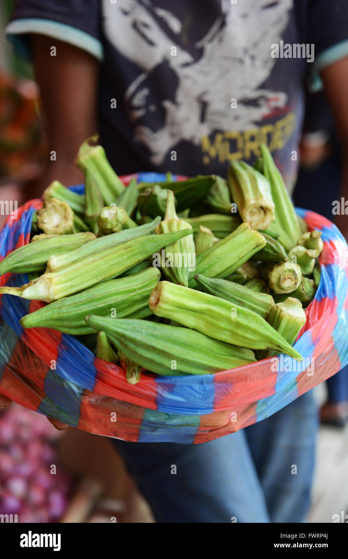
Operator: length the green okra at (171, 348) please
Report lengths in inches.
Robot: 4.7 inches end to end.
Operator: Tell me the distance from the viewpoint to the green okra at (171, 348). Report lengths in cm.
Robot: Depth: 49.1 centimetres.
